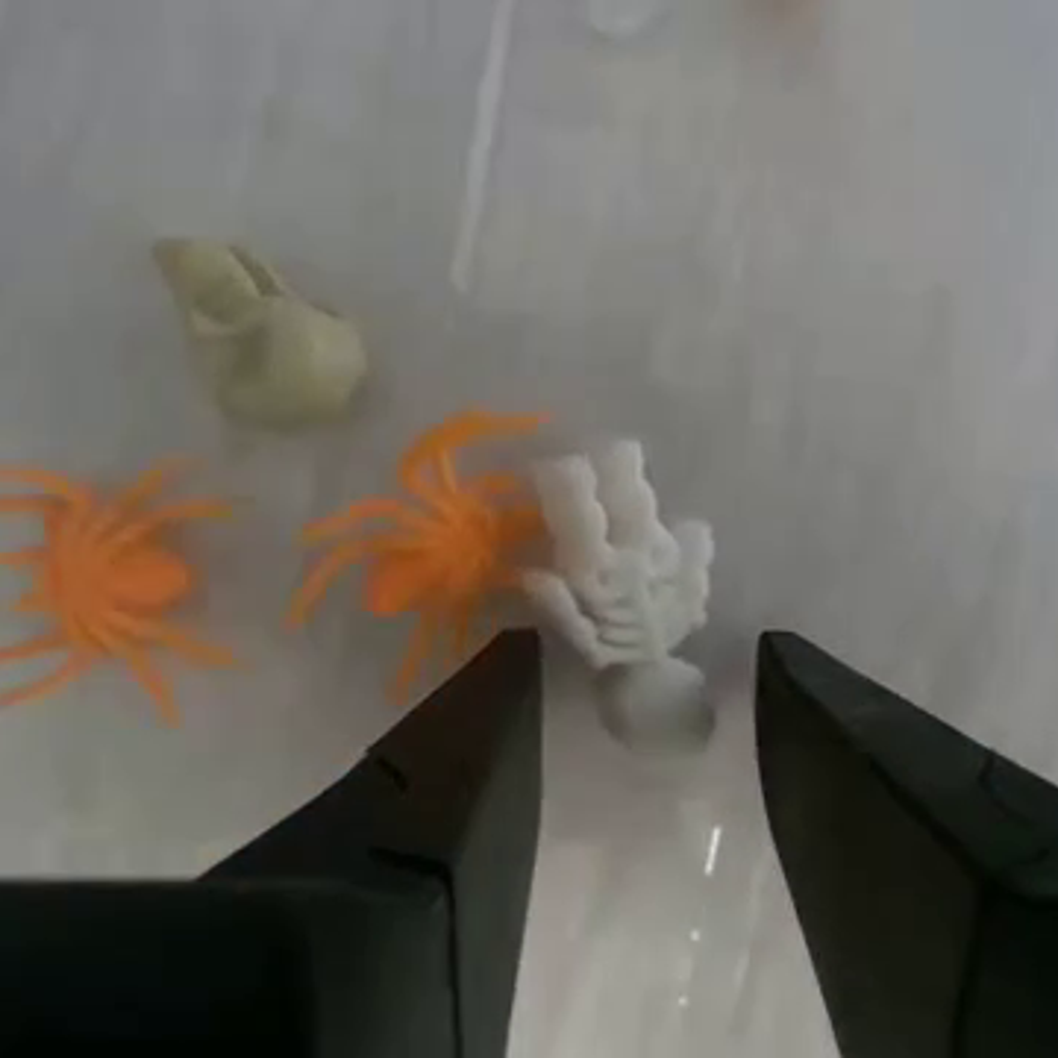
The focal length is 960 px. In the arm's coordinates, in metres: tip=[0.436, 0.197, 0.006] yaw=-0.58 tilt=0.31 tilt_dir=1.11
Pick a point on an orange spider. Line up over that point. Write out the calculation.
Orange spider: at (430, 542)
Where the gripper would land: (671, 688)
Error right in the picture: about -0.028 m
Error up in the picture: about 0.016 m
Picture right, in the arm's axes = (cos(yaw), sin(yaw)) = (cos(-0.58), sin(-0.58)) = (0.836, -0.548)
Picture up, in the arm's axes = (-sin(yaw), cos(yaw)) = (0.548, 0.836)
Move = error right * picture right + error up * picture up = -0.028 * (0.836, -0.548) + 0.016 * (0.548, 0.836) = (-0.015, 0.029) m
New position = tip + move = (0.436, 0.197) + (-0.015, 0.029) = (0.421, 0.226) m
Distance to move = sqrt((-0.015)^2 + 0.029^2) = 0.033 m
Lined up to begin with (within 0.02 m)? 0.033 >= 0.02, so no
